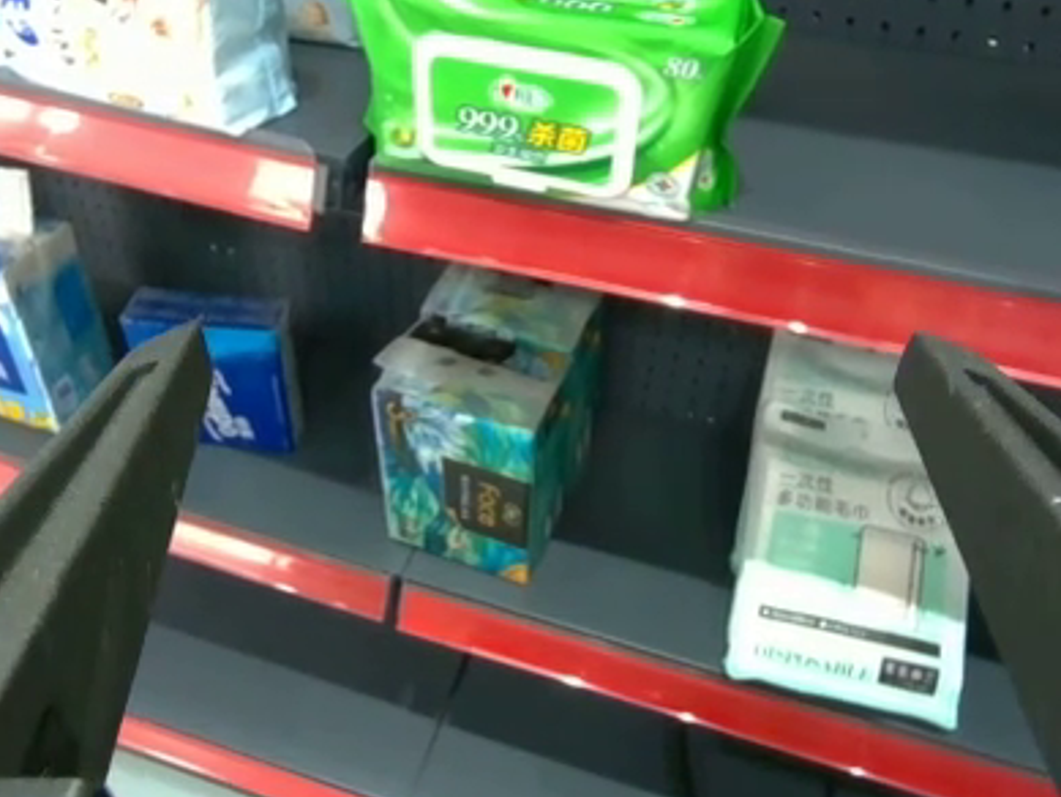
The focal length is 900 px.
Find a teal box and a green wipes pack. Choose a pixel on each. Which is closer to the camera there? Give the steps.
Teal box: pixel (492, 421), depth ≈ 64.2 cm
Green wipes pack: pixel (560, 80), depth ≈ 42.1 cm
Depths: 42.1 < 64.2
Answer: green wipes pack
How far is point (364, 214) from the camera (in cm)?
50.5
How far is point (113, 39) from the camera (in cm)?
49.3
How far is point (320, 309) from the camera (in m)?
0.940
